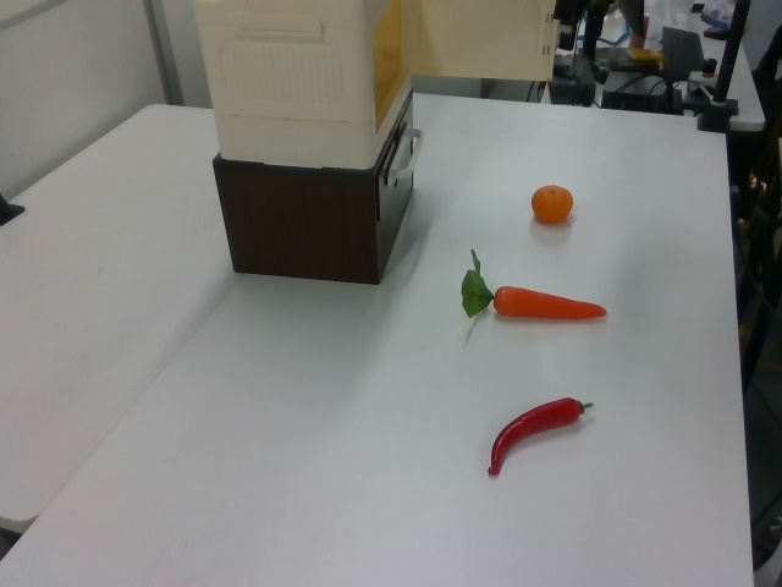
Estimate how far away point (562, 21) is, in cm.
105.2
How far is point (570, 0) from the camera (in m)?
1.03
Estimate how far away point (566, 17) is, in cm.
104.4
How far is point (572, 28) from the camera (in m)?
1.07
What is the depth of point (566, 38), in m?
1.08
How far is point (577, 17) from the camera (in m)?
1.06
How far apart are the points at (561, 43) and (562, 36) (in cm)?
1.1
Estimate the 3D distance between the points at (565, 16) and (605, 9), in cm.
11.7
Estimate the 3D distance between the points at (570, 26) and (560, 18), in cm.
2.2
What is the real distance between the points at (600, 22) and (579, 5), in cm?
9.5
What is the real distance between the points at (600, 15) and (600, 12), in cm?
0.4
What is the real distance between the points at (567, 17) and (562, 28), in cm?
3.1
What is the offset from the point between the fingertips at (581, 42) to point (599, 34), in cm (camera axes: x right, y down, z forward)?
3.4, -1.9, 2.2
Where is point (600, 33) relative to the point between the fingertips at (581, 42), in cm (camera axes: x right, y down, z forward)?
3.5, -2.0, 2.0
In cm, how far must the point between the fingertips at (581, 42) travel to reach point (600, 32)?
4.5
